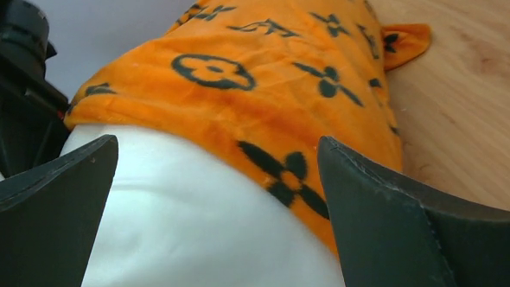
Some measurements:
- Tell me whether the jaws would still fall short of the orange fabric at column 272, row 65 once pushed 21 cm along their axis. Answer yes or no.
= no
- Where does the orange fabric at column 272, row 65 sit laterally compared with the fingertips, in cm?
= 4.2 to the right
